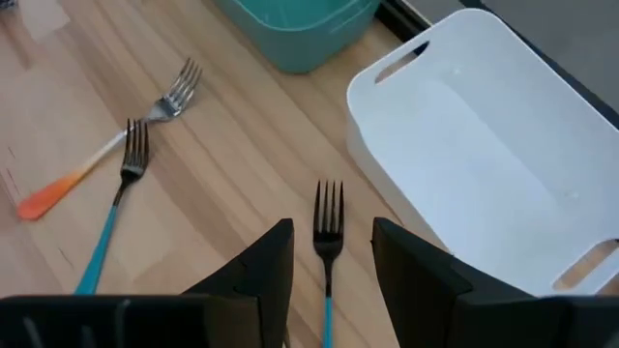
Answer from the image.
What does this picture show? A black gripper is over a wooden surface with several forks, a white container with handle holes and a teal container.
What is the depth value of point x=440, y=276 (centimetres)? 6.5
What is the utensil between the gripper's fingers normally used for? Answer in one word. Eating
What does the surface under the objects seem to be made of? It seems to be made of wood.
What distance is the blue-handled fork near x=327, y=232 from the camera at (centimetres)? 26.7
